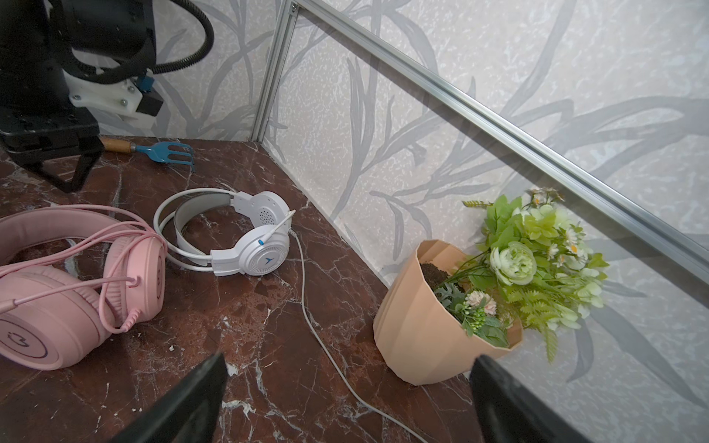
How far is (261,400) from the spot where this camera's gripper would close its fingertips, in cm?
31.0

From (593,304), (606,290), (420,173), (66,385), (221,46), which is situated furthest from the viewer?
(221,46)

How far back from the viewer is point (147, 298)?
0.939ft

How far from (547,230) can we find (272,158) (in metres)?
0.701

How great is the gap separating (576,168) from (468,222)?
0.184m

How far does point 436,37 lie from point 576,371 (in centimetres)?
62.8

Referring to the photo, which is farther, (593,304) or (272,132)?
(272,132)

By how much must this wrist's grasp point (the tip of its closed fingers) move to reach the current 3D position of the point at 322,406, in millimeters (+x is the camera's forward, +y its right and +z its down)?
(264, -31, 196)

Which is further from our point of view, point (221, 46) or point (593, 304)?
point (221, 46)

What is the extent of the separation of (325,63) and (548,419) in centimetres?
73.9

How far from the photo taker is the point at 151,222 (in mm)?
441

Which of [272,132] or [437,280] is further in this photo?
[272,132]

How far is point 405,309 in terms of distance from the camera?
393 mm

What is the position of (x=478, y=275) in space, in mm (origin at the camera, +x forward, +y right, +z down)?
(407, 217, 80)

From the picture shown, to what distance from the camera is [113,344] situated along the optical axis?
30.1cm

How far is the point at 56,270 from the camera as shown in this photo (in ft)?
0.803

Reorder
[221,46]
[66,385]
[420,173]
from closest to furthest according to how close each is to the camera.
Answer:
1. [66,385]
2. [420,173]
3. [221,46]

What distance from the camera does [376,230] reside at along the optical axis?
0.647 metres

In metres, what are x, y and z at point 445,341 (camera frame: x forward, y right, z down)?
(0.348, 0.140, 0.155)

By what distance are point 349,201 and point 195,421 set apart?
2.032 ft

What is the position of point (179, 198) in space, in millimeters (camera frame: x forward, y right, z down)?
(505, -335, -46)

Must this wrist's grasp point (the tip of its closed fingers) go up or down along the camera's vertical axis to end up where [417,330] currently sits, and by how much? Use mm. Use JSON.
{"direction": "down", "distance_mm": 100}

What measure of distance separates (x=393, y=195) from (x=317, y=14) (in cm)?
45.6

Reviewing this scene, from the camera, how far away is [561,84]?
1.272 feet

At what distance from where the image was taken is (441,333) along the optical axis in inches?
13.69

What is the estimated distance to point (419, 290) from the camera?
0.368 meters

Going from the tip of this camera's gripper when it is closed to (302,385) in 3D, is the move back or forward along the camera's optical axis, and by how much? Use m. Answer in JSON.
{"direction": "forward", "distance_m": 0.271}
